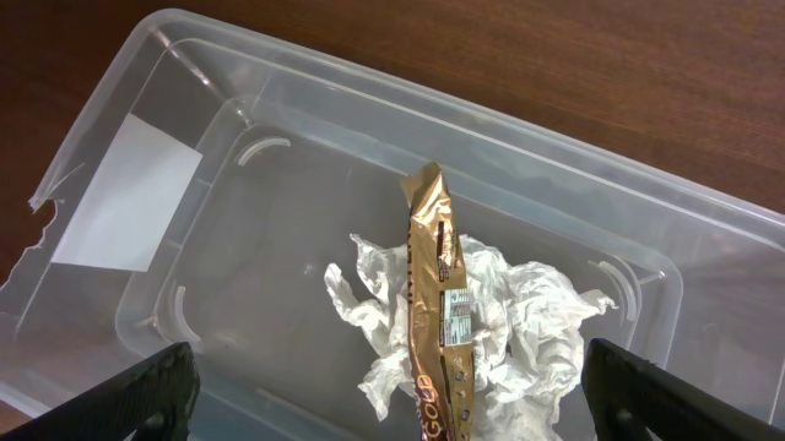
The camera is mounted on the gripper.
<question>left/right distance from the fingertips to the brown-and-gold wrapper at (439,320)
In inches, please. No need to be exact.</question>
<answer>right: 1 inch</answer>
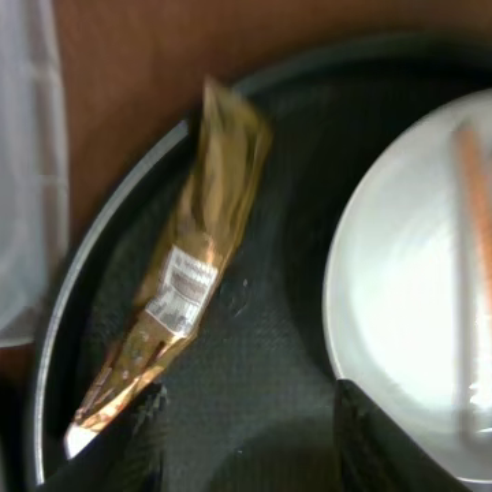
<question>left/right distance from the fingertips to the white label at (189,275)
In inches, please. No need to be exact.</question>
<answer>left: 1 inch</answer>
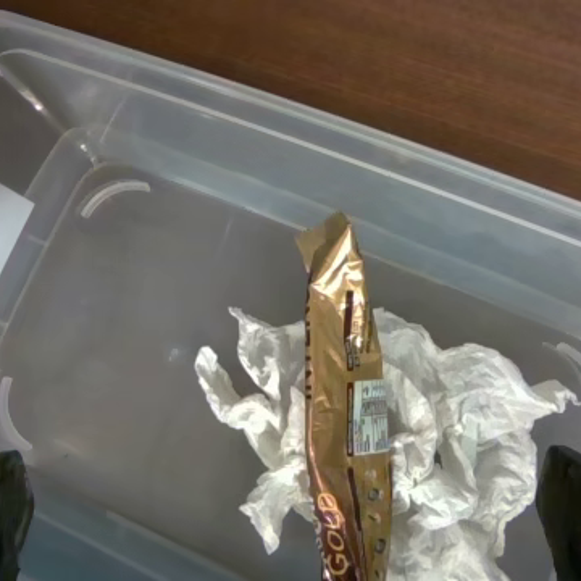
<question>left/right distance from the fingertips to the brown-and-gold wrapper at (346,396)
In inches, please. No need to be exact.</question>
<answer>right: 1 inch</answer>
